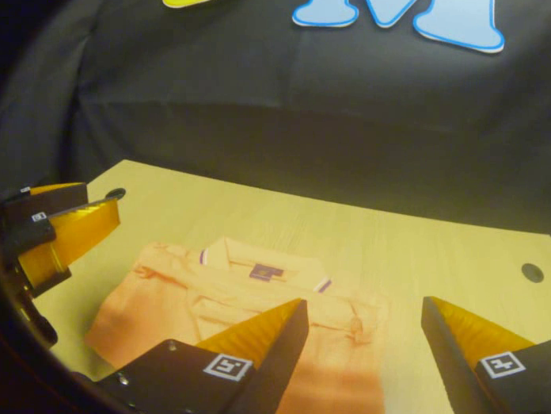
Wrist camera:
**Question:** Along the viewing direction, how far away is point <473, 234>, in mm? Just the number.
**Answer:** 360

**Question:** Estimate depth: point <248, 22>. In mm, please. Just the number.
**Answer:** 345

**Question:** Looking at this photo, would you say point <329, 331> is nearer to the camera than point <456, 229>? Write 1 for yes and 0 for no.
**Answer:** 1

**Question:** What distance separates point <405, 379> from the camera, in mm? Just the number.
**Answer:** 183

**Question:** How far from the camera would you say point <331, 92> is, in mm? Just the number.
**Answer:** 367

**Question:** How far away from the viewer does point <224, 209> sit, in mm? Just the number.
**Answer:** 456

